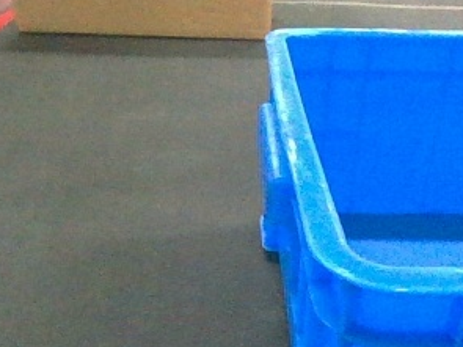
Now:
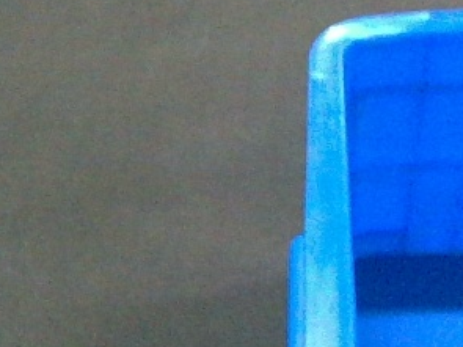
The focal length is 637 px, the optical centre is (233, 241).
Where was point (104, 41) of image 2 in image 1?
[82, 109]
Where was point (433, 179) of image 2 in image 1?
[337, 143]
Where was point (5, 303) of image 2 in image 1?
[13, 239]
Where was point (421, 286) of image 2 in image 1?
hidden
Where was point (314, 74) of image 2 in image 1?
[270, 41]
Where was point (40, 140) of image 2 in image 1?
[33, 157]
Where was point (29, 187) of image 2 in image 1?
[26, 181]
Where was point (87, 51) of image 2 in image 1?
[68, 113]
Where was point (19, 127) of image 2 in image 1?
[15, 150]
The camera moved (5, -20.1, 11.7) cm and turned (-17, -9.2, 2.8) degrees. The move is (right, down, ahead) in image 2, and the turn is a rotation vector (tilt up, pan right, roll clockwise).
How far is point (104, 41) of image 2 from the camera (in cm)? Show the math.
Match in image 1: (82, 109)
Lens distortion: small
Without the rotation = (82, 109) rotated by (17, 9.2, -2.8) degrees = (165, -95)
Parallax in y = -95 - 41 = -136 px
Pixels from centre = -95 - 241 = -336 px
Depth = (focal length * move down - pixels from centre * move ahead) / parallax = (637 * (-20.1) - (-336) * 11.7) / (-136) = (-12803.7 - (-3931.2)) / (-136) = -8872.5 / (-136) = 65.2 cm
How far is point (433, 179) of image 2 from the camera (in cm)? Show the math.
Match in image 1: (337, 143)
Lens distortion: small
Without the rotation = (337, 143) rotated by (17, 9.2, -2.8) degrees = (452, -84)
Parallax in y = -84 - 179 = -263 px
Pixels from centre = -84 - 241 = -325 px
Depth = (focal length * move down - pixels from centre * move ahead) / parallax = (637 * (-20.1) - (-325) * 11.7) / (-263) = (-12803.7 - (-3802.5)) / (-263) = -9001.2 / (-263) = 34.2 cm
